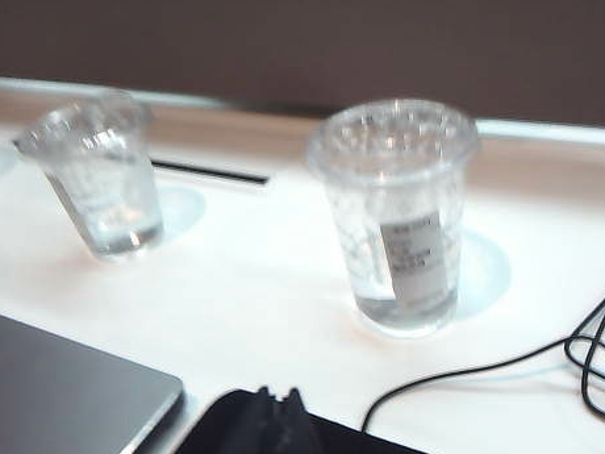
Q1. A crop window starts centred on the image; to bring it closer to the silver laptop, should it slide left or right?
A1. left

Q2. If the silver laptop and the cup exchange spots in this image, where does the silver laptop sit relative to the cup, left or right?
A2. right

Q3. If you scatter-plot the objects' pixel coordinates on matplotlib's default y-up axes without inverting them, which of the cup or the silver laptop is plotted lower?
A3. the cup

